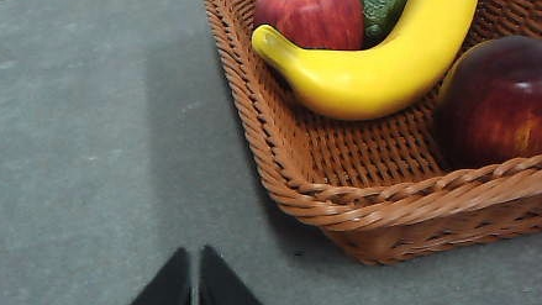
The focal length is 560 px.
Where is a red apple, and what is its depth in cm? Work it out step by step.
Location: (311, 4)
Endpoints: (255, 4), (362, 10)
Span in pixels = sqrt((362 - 255)^2 + (10 - 4)^2) = 107 px
True span: about 6.6 cm
Depth = focal length * true span / span in pixels = 560 * 6.6 / 107 = 34.5 cm
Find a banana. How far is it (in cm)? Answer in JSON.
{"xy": [368, 84], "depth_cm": 30.6}
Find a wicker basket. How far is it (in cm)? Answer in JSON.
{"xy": [363, 174], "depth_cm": 29.8}
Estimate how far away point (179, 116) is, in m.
0.40
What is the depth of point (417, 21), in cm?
33.1
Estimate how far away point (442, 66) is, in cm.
32.2
